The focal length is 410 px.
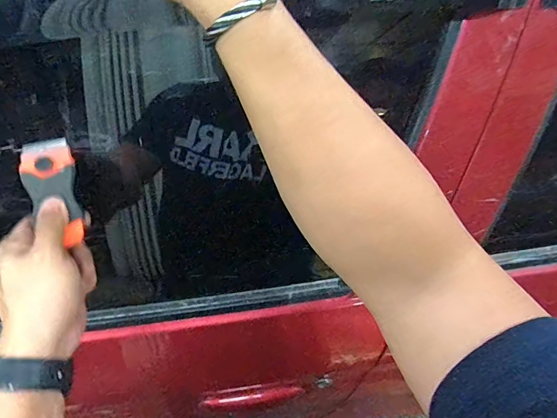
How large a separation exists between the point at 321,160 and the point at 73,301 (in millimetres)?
234

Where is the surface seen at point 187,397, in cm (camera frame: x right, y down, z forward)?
(-27.3, 56.7, 125.9)

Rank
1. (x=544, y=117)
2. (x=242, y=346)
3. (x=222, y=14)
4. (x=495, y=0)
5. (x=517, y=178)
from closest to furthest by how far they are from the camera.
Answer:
(x=222, y=14) → (x=495, y=0) → (x=544, y=117) → (x=517, y=178) → (x=242, y=346)

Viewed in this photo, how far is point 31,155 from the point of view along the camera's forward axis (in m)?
0.36

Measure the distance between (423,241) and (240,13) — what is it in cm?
19.5

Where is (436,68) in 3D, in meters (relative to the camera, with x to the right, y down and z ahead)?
(0.148, -0.132, 0.385)

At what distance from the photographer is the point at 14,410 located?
29.0cm

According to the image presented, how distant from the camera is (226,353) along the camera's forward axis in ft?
4.17

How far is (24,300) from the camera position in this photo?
31.6 cm

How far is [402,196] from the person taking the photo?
0.950 ft

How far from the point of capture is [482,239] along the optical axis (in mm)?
680

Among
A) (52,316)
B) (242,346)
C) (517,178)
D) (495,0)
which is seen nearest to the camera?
(52,316)

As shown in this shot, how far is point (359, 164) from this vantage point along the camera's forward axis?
286 millimetres

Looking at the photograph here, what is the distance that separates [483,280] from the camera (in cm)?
29.2

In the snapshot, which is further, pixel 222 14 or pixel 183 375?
pixel 183 375

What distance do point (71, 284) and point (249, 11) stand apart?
25.7 cm

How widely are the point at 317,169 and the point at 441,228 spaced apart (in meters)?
0.10

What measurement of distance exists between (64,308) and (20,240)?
7.3 centimetres

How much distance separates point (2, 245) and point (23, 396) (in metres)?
0.12

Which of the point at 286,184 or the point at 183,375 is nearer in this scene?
the point at 286,184

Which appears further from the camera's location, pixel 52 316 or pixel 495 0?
pixel 495 0

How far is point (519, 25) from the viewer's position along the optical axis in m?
0.39

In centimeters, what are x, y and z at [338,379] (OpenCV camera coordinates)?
(14.6, 41.9, 103.9)
